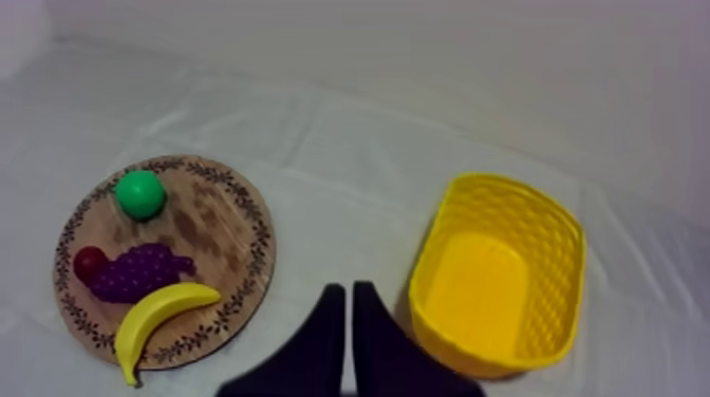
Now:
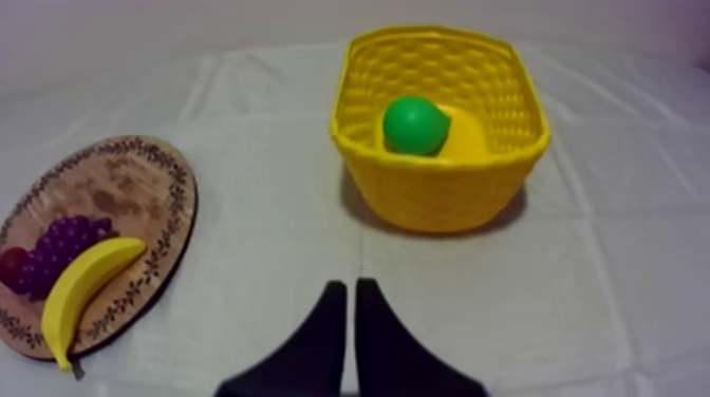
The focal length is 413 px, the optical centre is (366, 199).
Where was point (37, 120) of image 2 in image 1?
[128, 90]
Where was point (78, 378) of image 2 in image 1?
[136, 387]
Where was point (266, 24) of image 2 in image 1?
[377, 84]
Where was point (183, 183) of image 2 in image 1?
[265, 245]
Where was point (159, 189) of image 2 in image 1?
[240, 240]
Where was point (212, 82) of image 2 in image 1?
[311, 128]
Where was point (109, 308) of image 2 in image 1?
[177, 342]
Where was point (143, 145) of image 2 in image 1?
[233, 182]
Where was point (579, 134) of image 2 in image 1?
[606, 305]
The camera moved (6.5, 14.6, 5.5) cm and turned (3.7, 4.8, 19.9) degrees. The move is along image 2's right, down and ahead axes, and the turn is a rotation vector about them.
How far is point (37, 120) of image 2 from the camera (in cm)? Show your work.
Same point in image 1: (128, 90)
Lens distortion: too large to triangulate
Depth ≈ 53.9 cm
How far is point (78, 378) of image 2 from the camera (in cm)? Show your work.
Same point in image 1: (136, 387)
Lens distortion: too large to triangulate
Depth ≈ 27.0 cm
